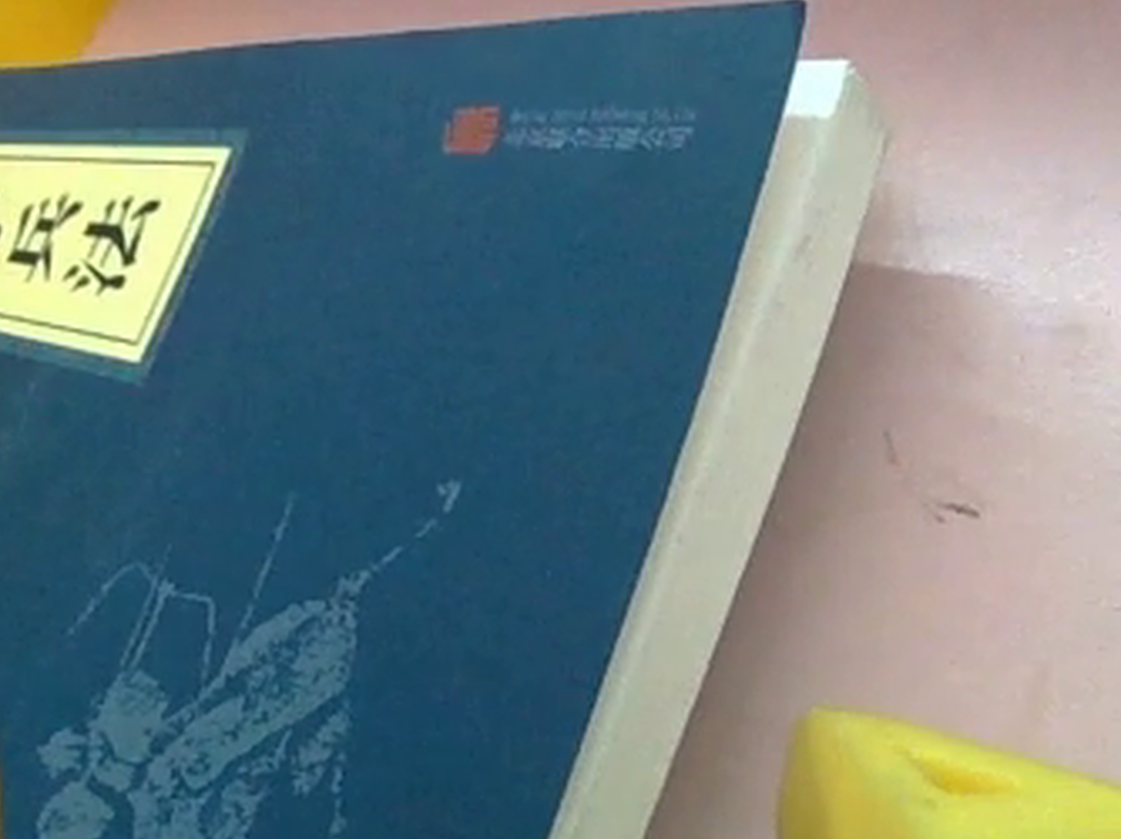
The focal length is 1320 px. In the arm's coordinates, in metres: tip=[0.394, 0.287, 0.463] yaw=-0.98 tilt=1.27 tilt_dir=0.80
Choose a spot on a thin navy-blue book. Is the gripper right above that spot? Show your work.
Thin navy-blue book: at (276, 592)
Going straight down, the gripper lands at: (500, 837)
Error right in the image ≈ -0.022 m
Error up in the image ≈ 0.028 m
Image right, in the arm's axes = (cos(yaw), sin(yaw)) = (cos(-0.98), sin(-0.98)) = (0.557, -0.830)
Image up, in the arm's axes = (-sin(yaw), cos(yaw)) = (0.830, 0.557)
Move = error right * image right + error up * image up = -0.022 * (0.557, -0.830) + 0.028 * (0.830, 0.557) = (0.011, 0.034) m
New position = tip + move = (0.394, 0.287) + (0.011, 0.034) = (0.405, 0.321) m
Distance to move = sqrt(0.011^2 + 0.034^2) = 0.036 m
Lined up (within 0.02 m)? 0.036 >= 0.02, so no
